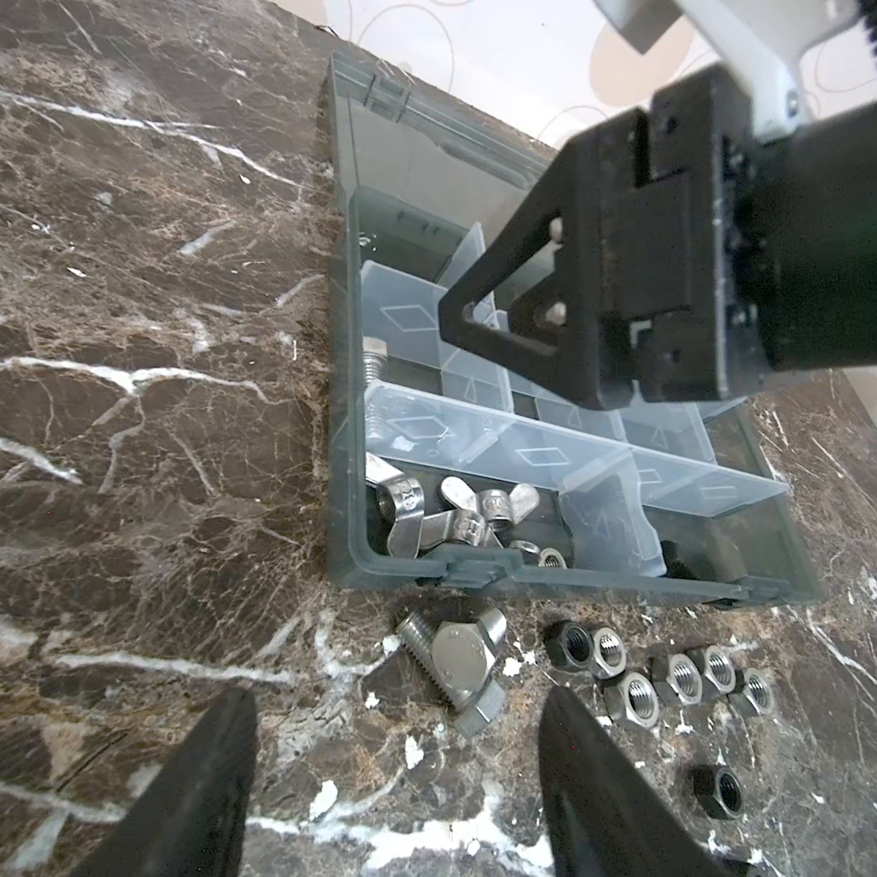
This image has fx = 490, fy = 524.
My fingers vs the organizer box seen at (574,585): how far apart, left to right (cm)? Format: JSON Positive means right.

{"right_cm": 8.2}

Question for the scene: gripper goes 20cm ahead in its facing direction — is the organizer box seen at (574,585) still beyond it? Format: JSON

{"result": false}

